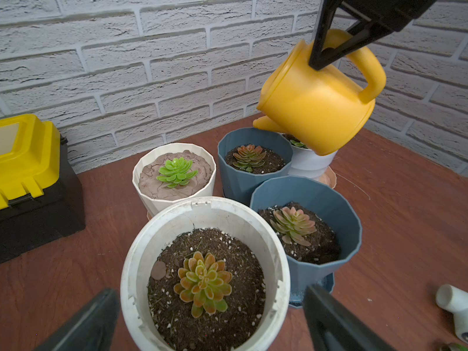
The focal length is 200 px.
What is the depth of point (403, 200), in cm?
41.9
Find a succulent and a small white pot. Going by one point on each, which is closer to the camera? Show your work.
Succulent: pixel (202, 282), depth ≈ 21.2 cm
Small white pot: pixel (312, 164), depth ≈ 37.8 cm
Depths: 21.2 < 37.8
Closer: succulent
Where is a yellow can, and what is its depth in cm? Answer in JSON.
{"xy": [316, 103], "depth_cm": 24.3}
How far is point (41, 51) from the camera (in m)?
0.386
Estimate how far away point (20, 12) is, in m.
0.348
